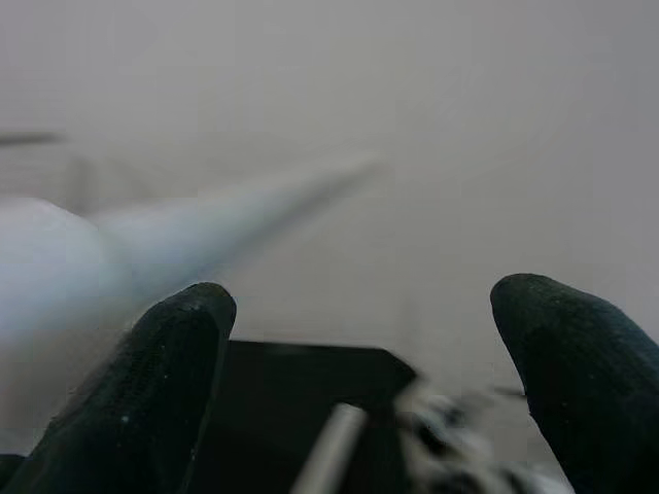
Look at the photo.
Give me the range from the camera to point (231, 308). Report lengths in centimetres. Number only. 10.0
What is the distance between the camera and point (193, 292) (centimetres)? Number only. 8.7
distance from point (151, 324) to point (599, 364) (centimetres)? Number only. 7.3
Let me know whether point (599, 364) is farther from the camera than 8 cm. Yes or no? no
